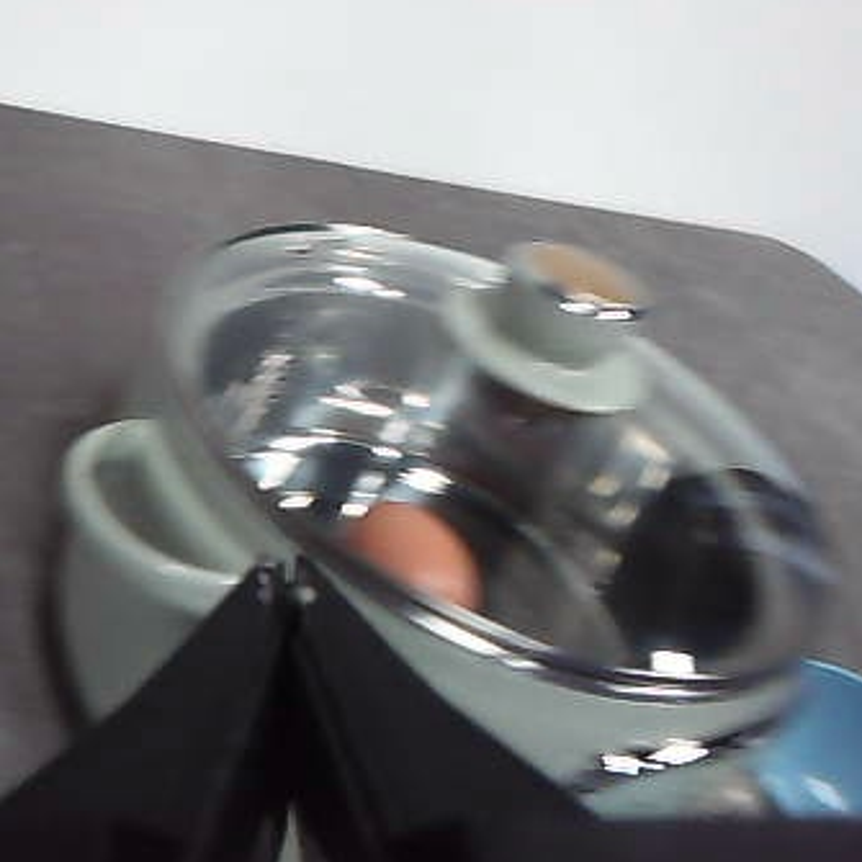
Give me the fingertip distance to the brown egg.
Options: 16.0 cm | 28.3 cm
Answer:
28.3 cm
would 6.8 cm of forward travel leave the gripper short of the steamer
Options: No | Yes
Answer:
Yes
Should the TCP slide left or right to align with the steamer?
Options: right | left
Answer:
left
